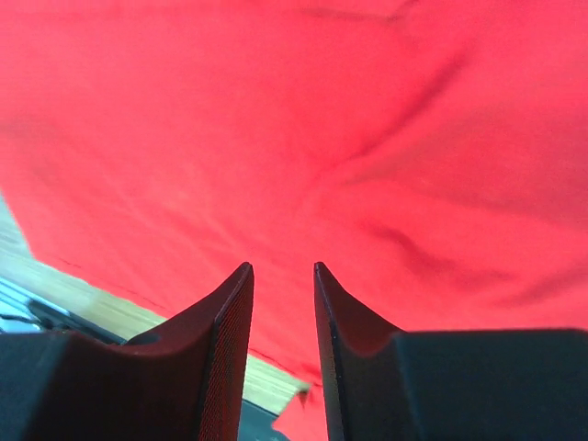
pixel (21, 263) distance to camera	0.456 m
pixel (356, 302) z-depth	0.100 m
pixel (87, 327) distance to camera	0.468 m
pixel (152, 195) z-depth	0.263 m
